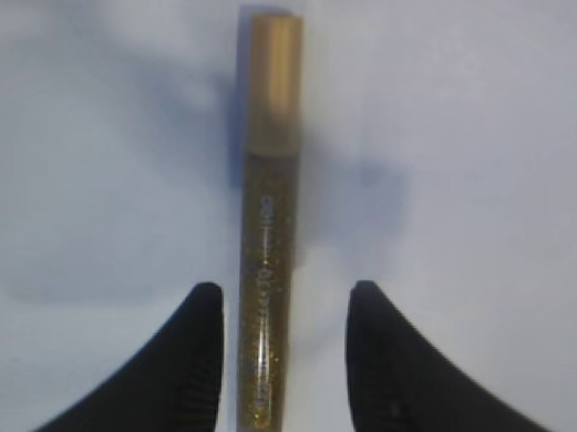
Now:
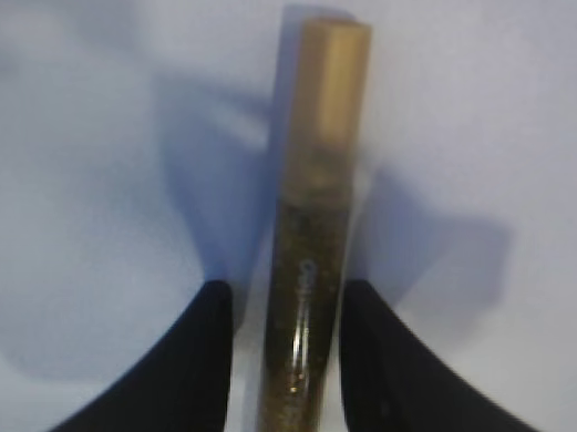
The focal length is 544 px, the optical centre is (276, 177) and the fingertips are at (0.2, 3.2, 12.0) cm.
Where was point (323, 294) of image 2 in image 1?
[281, 224]
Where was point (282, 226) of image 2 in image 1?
[247, 171]
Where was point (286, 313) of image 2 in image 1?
[253, 240]
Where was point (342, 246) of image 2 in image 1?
[294, 186]
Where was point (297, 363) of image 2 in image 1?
[264, 282]
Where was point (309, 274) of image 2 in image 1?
[268, 206]
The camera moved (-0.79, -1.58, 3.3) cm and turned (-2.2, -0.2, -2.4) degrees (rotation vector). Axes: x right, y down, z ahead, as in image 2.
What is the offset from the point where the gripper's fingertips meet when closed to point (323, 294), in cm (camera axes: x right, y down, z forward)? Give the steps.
Same point in image 1: (281, 224)
Lens distortion: small
Corrected for the turn = (281, 224) rotated by (2.2, 0.2, 2.4) degrees = (281, 203)
Shift in y = 203 − 294 = -91 px
Pixels from centre = 203 − 177 = 26 px
Depth = (focal length × move down − pixels from centre × move ahead) / shift = (544 × (-1.58) − 26 × 3.3) / (-91) = (-859.52 − 85.8) / (-91) = -945.32 / (-91) = 10.4 cm
Right of the camera = (x − centre x) × depth / focal length = (323 − 276) × 10.4 / 544 = 0.9 cm
Down from the camera = (y − centre y) × depth / focal length = (294 − 177) × 10.4 / 544 = 2.2 cm
Offset = (right, down, depth) − fingertips = (0.9, 2.2, 10.4) − (0.2, 3.2, 12.0) = (0.7, -1.0, -1.6) cm
Between the fingers? maybe
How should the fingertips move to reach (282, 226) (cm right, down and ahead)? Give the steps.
Same point in image 1: (247, 171)
Lens distortion: small
Corrected for the turn = (247, 171) rotated by (2.2, 0.2, 2.4) degrees = (250, 149)
Shift in y = 149 − 226 = -77 px
Pixels from centre = 149 − 177 = -28 px
Depth = (focal length × move down − pixels from centre × move ahead) / shift = (544 × (-1.58) − (-28) × 3.3) / (-77) = (-859.52 − (-92.4)) / (-77) = -767.12 / (-77) = 10.0 cm
Right of the camera = (x − centre x) × depth / focal length = (282 − 276) × 10.0 / 544 = 0.1 cm
Down from the camera = (y − centre y) × depth / focal length = (226 − 177) × 10.0 / 544 = 0.9 cm
Offset = (right, down, depth) − fingertips = (0.1, 0.9, 10.0) − (0.2, 3.2, 12.0) = (-0.1, -2.3, -2.0) cm
Between the fingers? no
